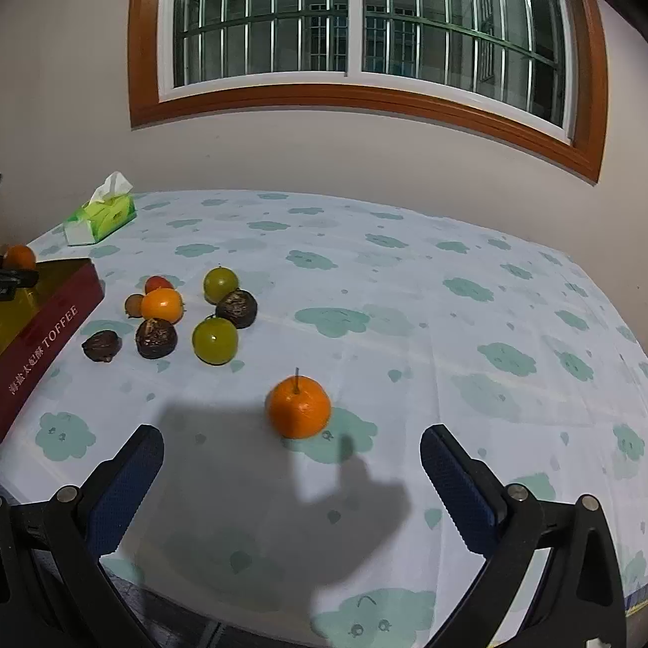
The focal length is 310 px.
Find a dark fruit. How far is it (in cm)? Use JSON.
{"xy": [237, 307], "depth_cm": 26.6}
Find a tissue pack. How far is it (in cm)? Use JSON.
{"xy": [93, 221], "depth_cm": 43.7}
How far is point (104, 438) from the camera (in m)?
0.183
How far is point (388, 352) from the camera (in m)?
0.254
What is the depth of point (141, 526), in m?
0.140
